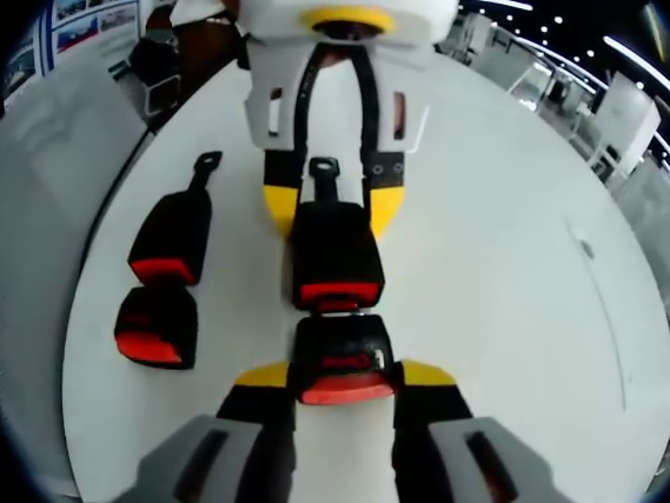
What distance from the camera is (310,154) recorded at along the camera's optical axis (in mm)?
236

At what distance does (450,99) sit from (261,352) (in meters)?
0.574

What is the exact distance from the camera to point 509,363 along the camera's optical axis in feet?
0.443

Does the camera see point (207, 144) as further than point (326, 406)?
Yes

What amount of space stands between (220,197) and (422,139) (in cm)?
25.0

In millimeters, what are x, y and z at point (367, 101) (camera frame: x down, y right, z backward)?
(-80, 17, -115)

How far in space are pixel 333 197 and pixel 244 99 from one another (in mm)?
270

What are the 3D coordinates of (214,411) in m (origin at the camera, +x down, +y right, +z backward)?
(0.089, -0.067, -0.106)

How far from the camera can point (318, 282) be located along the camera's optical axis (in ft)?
0.418

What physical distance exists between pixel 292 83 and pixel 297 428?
0.579 ft

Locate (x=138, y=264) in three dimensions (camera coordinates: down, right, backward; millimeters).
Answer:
(8, -124, -120)

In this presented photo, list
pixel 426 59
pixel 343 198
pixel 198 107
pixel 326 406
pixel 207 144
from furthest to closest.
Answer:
pixel 198 107
pixel 207 144
pixel 343 198
pixel 326 406
pixel 426 59

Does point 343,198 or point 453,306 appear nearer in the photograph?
point 453,306

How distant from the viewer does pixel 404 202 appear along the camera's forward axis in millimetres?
211

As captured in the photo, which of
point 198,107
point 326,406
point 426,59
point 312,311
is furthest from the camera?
point 198,107

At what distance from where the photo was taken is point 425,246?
185 mm

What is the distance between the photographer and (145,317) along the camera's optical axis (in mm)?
104

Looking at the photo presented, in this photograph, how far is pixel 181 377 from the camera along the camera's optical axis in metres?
0.113

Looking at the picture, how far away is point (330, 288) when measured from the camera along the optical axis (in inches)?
5.08

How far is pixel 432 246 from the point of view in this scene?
186 millimetres

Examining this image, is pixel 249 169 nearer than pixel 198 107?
Yes

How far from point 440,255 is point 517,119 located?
25.94 inches

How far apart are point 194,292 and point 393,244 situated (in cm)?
14.6
